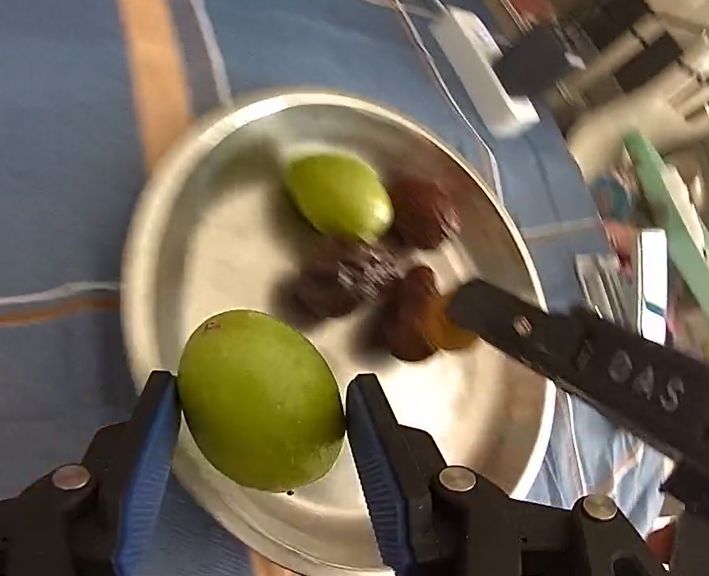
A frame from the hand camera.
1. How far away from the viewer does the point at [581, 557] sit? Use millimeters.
64
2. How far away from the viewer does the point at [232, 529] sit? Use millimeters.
141
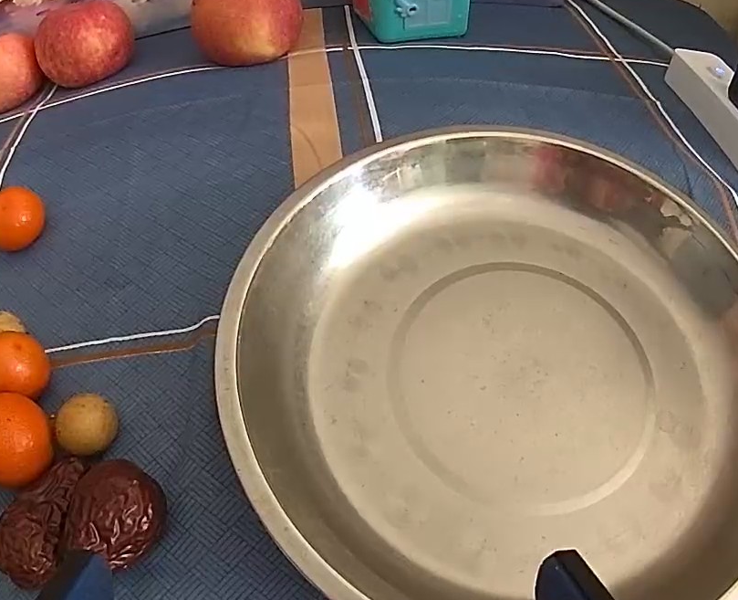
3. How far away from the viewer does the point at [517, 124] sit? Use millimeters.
293
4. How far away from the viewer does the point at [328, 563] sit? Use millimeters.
143
